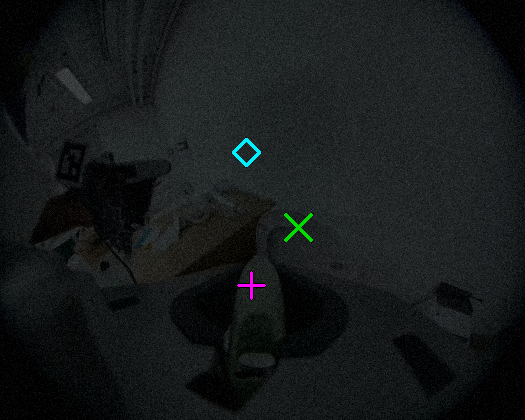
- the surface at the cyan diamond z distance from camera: 673mm
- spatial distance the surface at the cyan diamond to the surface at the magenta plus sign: 708mm
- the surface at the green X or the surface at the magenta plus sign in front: The surface at the magenta plus sign
